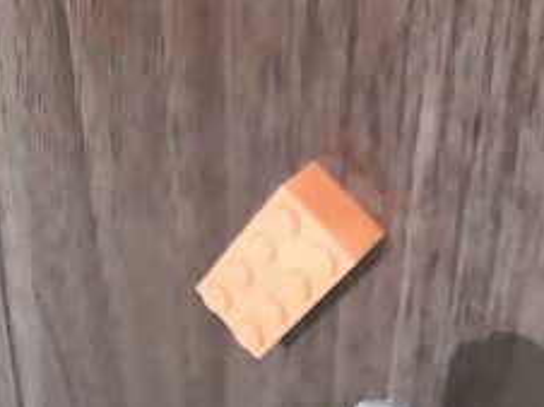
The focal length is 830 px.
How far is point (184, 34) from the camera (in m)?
0.146
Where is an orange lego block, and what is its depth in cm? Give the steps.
Position in the image: (302, 244)
Edges: (250, 225), (322, 297)
Apparent size = sqrt((322 - 250)^2 + (297 - 225)^2) = 102 px
Real size: about 1.6 cm
Depth = focal length * real size / apparent size = 830 * 1.6 / 102 = 13.0 cm
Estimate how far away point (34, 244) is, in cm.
19.7
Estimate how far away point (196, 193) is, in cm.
15.7
